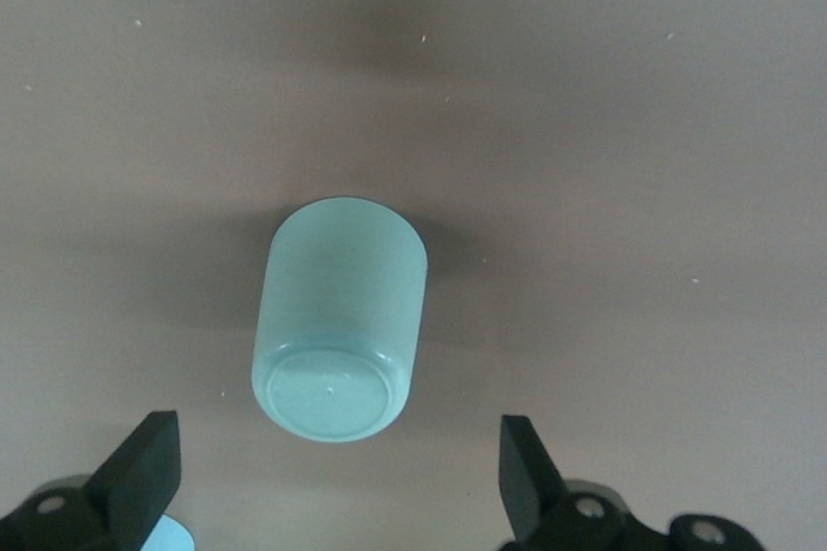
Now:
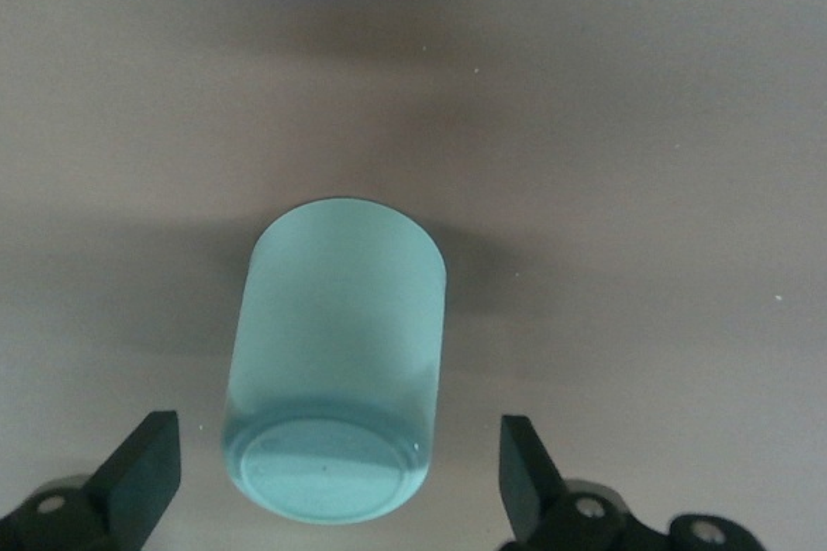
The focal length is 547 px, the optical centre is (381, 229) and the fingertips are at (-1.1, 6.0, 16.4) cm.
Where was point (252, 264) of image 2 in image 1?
[271, 249]
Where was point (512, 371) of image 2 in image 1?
[485, 342]
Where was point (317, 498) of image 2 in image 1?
[324, 418]
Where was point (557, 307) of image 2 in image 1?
[522, 288]
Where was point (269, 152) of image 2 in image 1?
[287, 160]
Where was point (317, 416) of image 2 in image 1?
[326, 347]
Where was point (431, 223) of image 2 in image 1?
[417, 218]
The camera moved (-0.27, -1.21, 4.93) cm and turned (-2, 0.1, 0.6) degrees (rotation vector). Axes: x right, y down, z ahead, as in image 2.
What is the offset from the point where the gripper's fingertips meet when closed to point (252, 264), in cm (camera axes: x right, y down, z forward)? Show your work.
Match in image 1: (271, 249)
Lens distortion: small
Without the rotation = (271, 249) rotated by (2, -0.1, -0.6) degrees = (270, 231)
Disparity in y = 231 - 264 = -33 px
Pixels from centre = 231 - 229 = 2 px
Depth = (focal length · move down - pixels from centre · move ahead) / disparity = (547 · (-1.21) - 2 · 4.93) / (-33) = (-661.87 - 9.86) / (-33) = -671.73 / (-33) = 20.4 cm
Right of the camera = (x - centre x) · depth / focal length = (252 - 381) · 20.4 / 547 = -4.8 cm
Down from the camera = (y - centre y) · depth / focal length = (264 - 229) · 20.4 / 547 = 1.3 cm
From the fingertips = (right, down, depth) - fingertips = (-4.8, 1.3, 20.4) - (-1.1, 6.0, 16.4) = (-3.7, -4.7, 4.0) cm
Between the fingers? no
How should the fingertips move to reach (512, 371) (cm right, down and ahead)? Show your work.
Match in image 1: (485, 342)
Lens distortion: small
Without the rotation = (485, 342) rotated by (2, -0.1, -0.6) degrees = (484, 321)
Disparity in y = 321 - 371 = -50 px
Pixels from centre = 321 - 229 = 92 px
Depth = (focal length · move down - pixels from centre · move ahead) / disparity = (547 · (-1.21) - 92 · 4.93) / (-50) = (-661.87 - 453.56) / (-50) = -1115.43 / (-50) = 22.3 cm
Right of the camera = (x - centre x) · depth / focal length = (512 - 381) · 22.3 / 547 = 5.3 cm
Down from the camera = (y - centre y) · depth / focal length = (371 - 229) · 22.3 / 547 = 5.8 cm
From the fingertips = (right, down, depth) - fingertips = (5.3, 5.8, 22.3) - (-1.1, 6.0, 16.4) = (6.4, -0.2, 5.9) cm
Between the fingers? no
